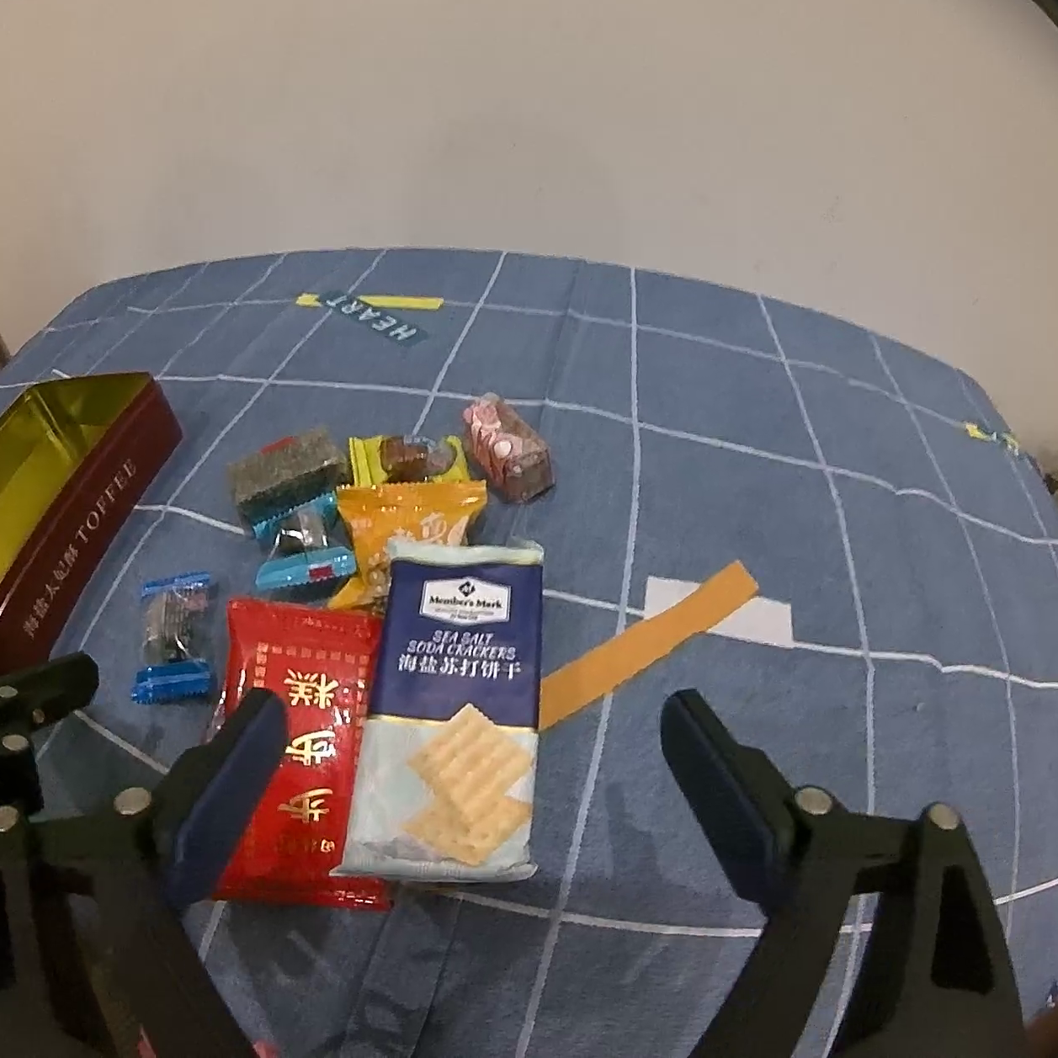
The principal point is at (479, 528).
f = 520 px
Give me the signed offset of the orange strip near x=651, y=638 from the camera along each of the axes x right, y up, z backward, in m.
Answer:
(0.075, -0.038, -0.204)
